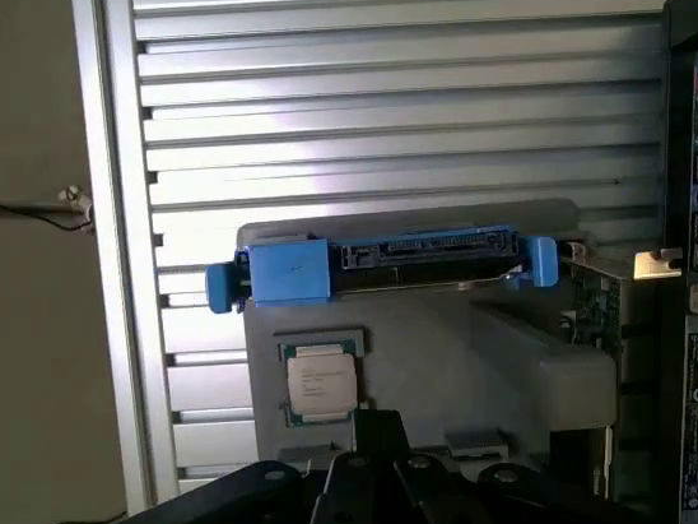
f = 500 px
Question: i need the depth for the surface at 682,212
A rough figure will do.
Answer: about 12 inches

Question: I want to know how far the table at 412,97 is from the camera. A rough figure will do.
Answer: about 12 inches

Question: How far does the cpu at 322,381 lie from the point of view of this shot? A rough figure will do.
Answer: about 12 inches

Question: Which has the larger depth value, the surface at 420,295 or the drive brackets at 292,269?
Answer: the surface at 420,295

